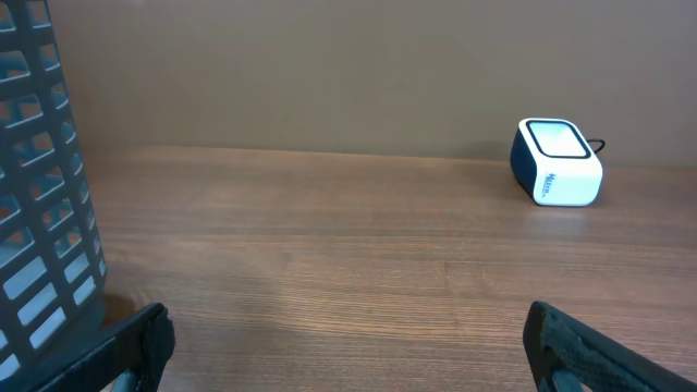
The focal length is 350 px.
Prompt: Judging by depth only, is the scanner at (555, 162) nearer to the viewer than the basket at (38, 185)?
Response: no

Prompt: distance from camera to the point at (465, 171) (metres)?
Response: 0.576 m

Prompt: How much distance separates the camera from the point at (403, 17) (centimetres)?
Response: 52.8 cm

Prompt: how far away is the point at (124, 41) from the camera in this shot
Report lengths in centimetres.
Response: 56.8 cm

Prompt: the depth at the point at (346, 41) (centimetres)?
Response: 54.9 cm

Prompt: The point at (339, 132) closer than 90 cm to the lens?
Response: yes

